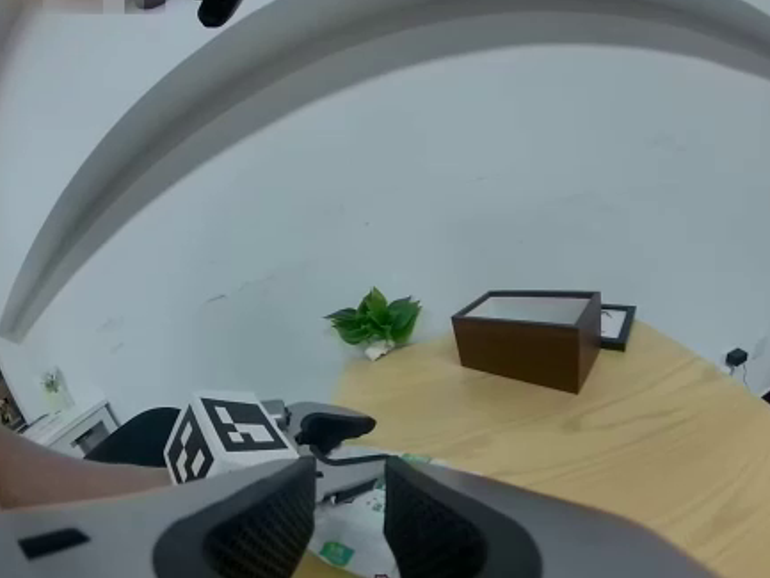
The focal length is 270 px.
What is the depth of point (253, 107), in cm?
52.0
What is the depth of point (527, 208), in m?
0.488
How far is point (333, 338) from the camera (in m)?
0.682
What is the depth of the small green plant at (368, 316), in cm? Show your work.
Real size ≈ 20.6 cm
Opposite edges: (329, 315), (417, 319)
Size in the image = √((417 − 329)² + (319 − 315)²) = 88 px
Distance = focal length × real size ÷ size in the image = 270 × 20.6 ÷ 88 = 63.2 cm
